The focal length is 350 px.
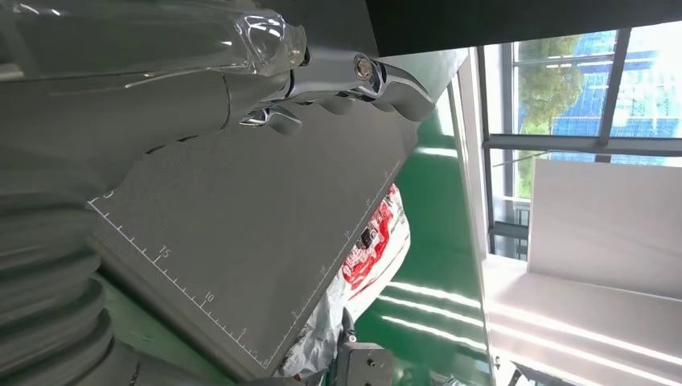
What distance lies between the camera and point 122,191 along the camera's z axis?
0.671 feet
